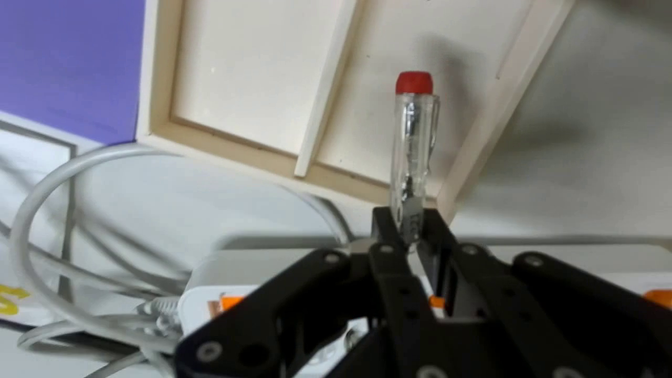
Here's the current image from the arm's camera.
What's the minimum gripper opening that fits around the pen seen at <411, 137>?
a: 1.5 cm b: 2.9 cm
a: 1.5 cm

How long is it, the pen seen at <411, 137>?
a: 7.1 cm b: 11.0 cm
a: 7.1 cm

